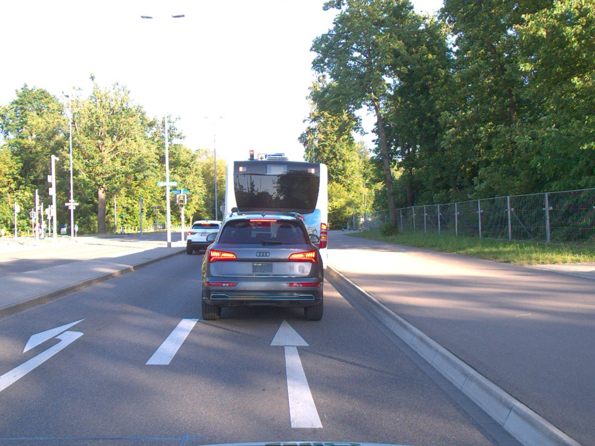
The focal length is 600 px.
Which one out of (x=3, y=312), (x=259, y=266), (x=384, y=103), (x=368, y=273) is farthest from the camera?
(x=384, y=103)

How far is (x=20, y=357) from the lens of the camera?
21.7 ft

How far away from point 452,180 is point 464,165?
4.04ft

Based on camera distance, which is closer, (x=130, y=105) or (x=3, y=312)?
(x=3, y=312)

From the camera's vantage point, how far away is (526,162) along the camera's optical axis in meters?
26.3

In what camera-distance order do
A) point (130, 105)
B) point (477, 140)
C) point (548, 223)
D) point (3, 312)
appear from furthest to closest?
point (130, 105), point (477, 140), point (548, 223), point (3, 312)

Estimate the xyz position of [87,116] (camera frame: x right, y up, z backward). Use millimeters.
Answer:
(-24023, 11555, -67994)

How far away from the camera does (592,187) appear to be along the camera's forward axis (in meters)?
20.5

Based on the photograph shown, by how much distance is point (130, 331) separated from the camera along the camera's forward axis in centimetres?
828

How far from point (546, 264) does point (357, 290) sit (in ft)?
20.5

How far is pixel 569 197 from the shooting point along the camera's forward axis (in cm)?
2413

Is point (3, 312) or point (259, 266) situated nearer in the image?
point (259, 266)

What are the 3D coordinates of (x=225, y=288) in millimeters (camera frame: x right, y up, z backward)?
(-1035, -897, -8596)

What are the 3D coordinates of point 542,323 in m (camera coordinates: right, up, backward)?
(3.09, -1.22, -7.70)

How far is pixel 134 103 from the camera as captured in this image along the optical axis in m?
69.1

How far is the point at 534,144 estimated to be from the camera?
23140 mm

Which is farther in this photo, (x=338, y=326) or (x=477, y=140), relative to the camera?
(x=477, y=140)

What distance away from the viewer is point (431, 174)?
41.0 meters

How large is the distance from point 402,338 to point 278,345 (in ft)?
5.36

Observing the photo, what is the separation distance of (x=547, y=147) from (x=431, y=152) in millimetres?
18836

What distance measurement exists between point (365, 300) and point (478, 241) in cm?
1618

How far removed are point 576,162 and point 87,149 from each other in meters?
58.0

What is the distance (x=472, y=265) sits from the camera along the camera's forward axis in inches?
646
